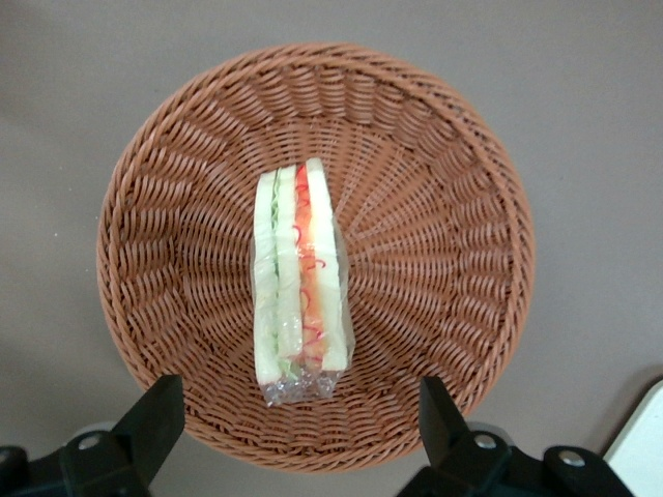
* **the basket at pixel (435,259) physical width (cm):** 29.1
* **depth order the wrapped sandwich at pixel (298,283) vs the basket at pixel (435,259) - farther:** basket
